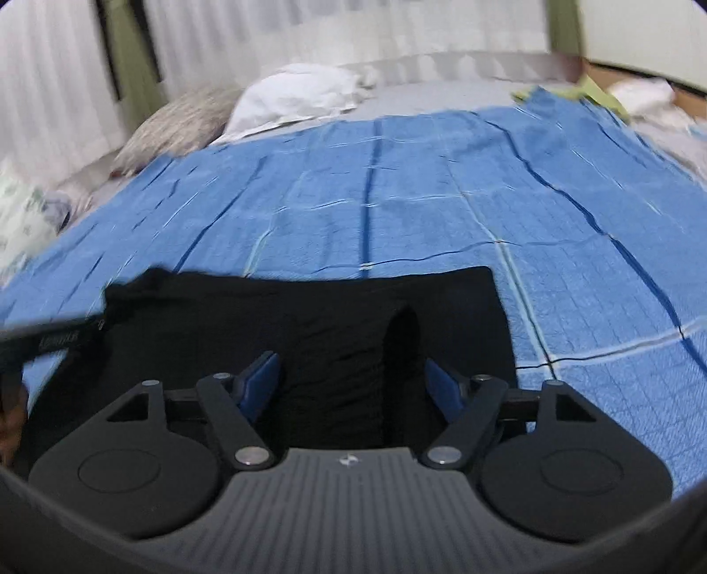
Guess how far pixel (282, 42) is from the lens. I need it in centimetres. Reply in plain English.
The distance from the camera to pixel (282, 42) is 128.0 cm.
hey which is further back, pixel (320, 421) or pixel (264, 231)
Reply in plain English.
From the camera's viewpoint, the farther of pixel (320, 421) and pixel (264, 231) is pixel (264, 231).
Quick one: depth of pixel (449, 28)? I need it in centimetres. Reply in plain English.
In this image, the depth of pixel (449, 28) is roughly 114.3 cm.
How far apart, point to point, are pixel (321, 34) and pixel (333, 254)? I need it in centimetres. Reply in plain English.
Straight-line distance, pixel (321, 34) to pixel (333, 254): 148.9 cm.
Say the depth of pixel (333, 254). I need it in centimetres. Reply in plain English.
Pixel (333, 254) sits 27.3 cm from the camera.
